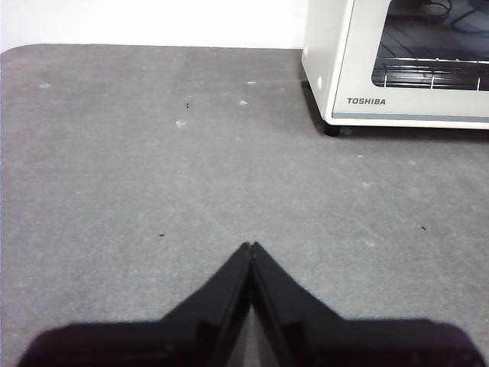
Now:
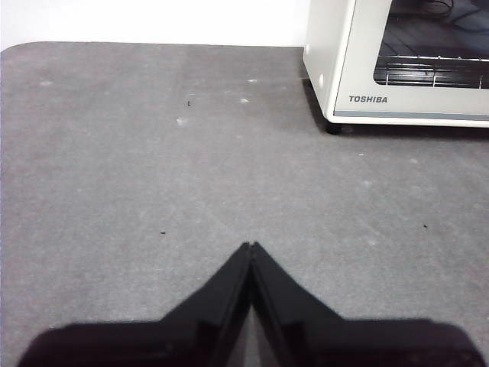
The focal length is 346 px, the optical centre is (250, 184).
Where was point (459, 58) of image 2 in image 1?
[457, 60]
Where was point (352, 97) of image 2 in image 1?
[350, 99]
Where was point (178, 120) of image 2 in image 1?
[177, 122]
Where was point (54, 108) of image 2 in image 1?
[53, 110]
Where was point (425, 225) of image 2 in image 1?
[423, 227]
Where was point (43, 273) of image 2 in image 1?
[41, 275]
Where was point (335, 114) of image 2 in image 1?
[333, 116]
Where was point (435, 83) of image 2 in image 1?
[433, 85]
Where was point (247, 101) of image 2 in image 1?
[246, 103]
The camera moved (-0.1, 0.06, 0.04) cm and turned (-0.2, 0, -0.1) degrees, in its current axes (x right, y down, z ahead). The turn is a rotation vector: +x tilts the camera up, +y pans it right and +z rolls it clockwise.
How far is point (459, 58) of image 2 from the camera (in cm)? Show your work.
Same point in image 1: (457, 60)
Lens distortion: small
With the camera's turn undone = (457, 60) rotated by (0.2, 0, 0.1) degrees = (457, 59)
Disparity in x = 457 - 459 = -2 px, too small to triangulate
Depth ≈ 34.6 cm
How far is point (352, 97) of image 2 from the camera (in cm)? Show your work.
Same point in image 1: (350, 99)
Lens distortion: small
With the camera's turn undone = (350, 99) rotated by (0.2, 0, 0.1) degrees = (350, 98)
Disparity in x = 350 - 352 = -2 px, too small to triangulate
Depth ≈ 36.9 cm
